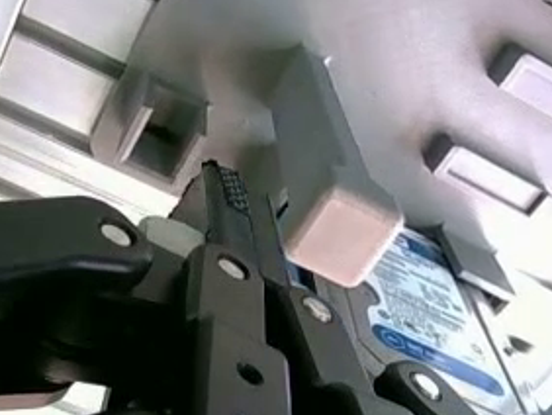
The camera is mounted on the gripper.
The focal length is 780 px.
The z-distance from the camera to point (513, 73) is 34.9 cm.
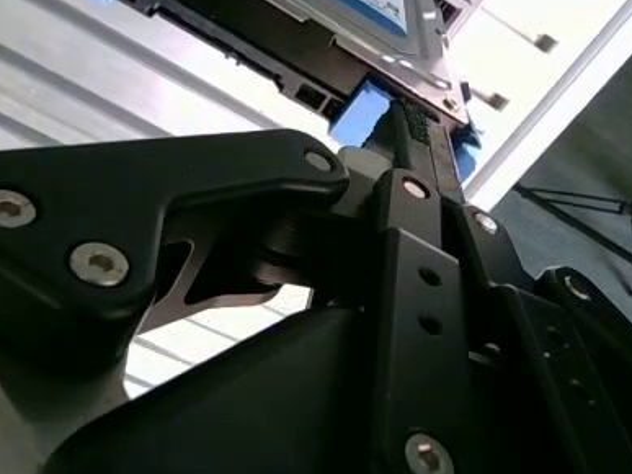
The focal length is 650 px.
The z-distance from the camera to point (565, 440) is 7.3 cm.
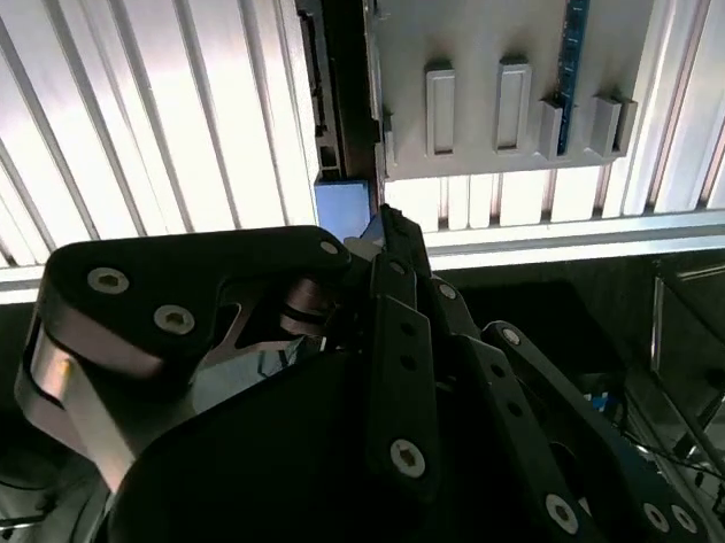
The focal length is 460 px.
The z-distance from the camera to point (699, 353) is 135.9 cm.
